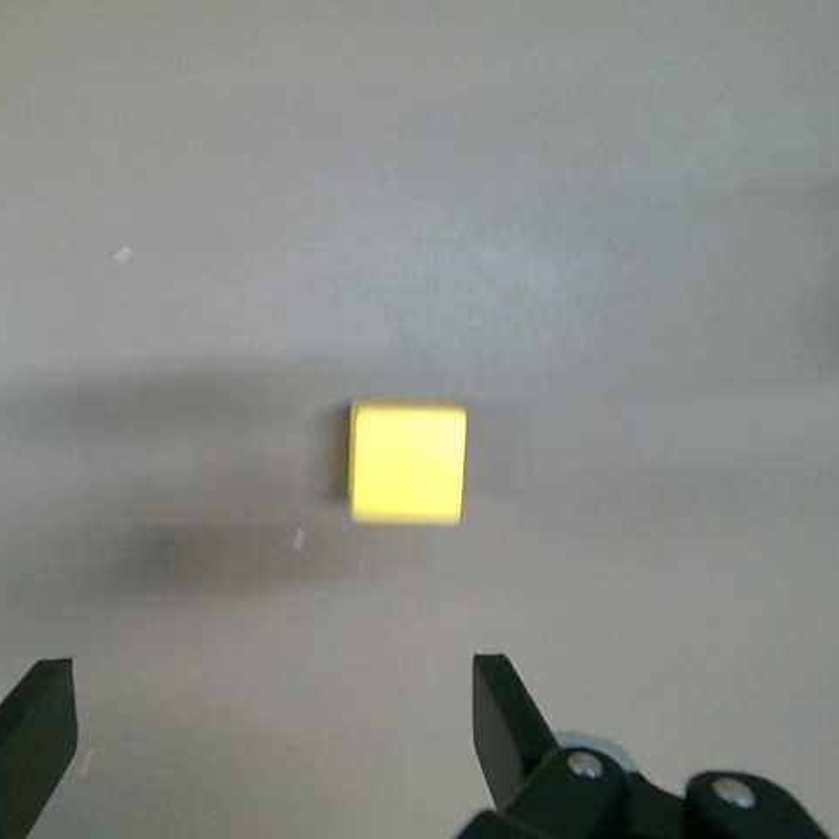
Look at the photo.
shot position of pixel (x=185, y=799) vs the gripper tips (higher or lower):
lower
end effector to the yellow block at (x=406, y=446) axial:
0.144 metres
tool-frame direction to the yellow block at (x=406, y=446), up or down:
up
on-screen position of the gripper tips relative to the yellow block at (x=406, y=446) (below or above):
below
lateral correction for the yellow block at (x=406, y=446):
right
